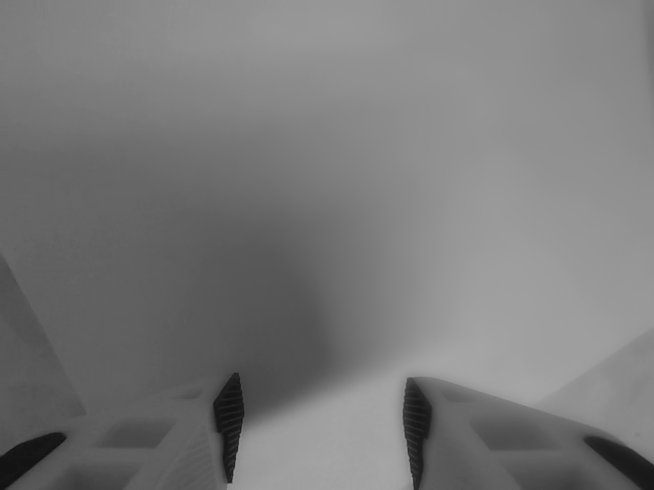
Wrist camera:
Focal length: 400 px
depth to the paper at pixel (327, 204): 10.3 centimetres
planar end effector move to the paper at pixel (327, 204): right by 0.1 centimetres, then up by 3.7 centimetres
